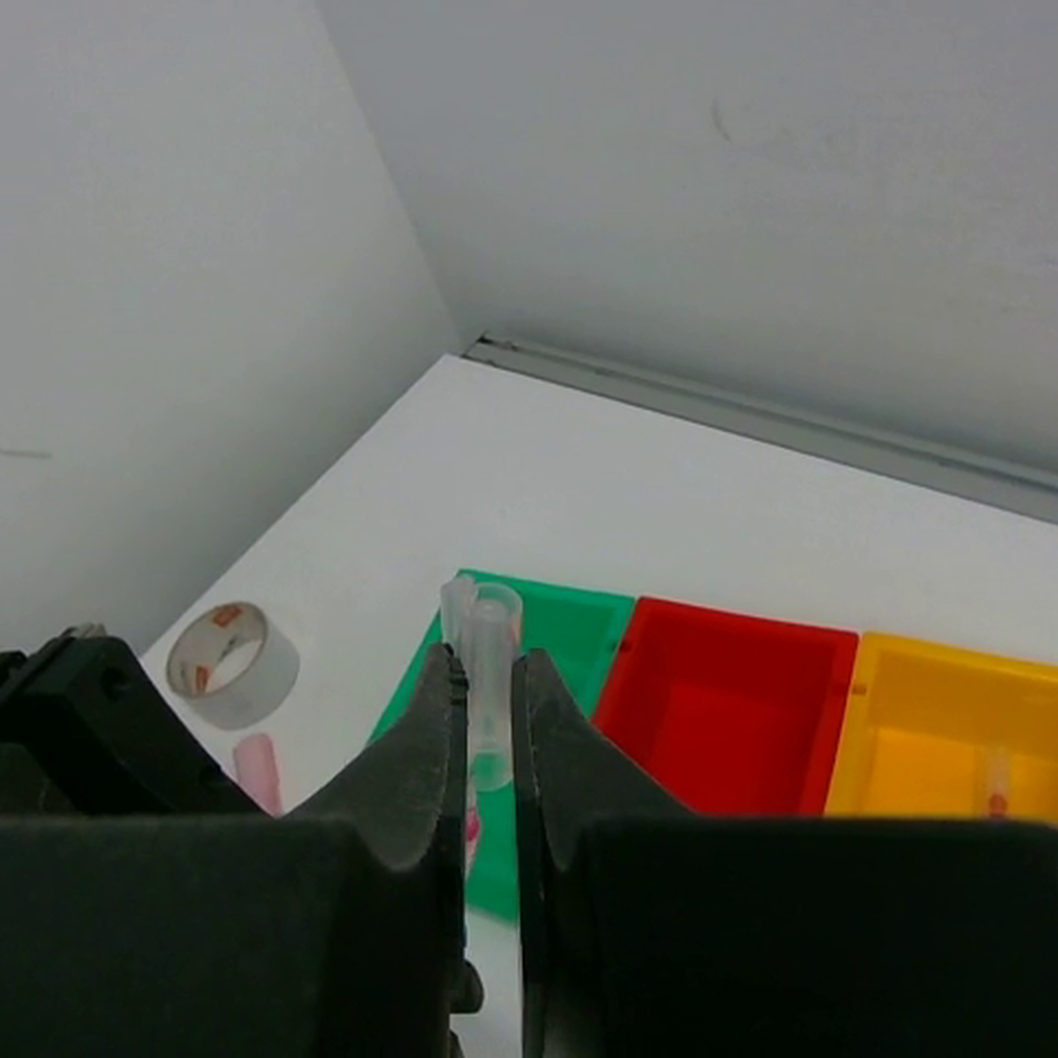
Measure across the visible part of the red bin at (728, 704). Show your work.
Real size: about 11.8 cm
Edges: (602, 692), (838, 732)
Apparent size = sqrt((838 - 602)^2 + (732 - 692)^2) = 239 px
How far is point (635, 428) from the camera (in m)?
0.703
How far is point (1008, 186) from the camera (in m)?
0.481
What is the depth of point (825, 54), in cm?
49.4
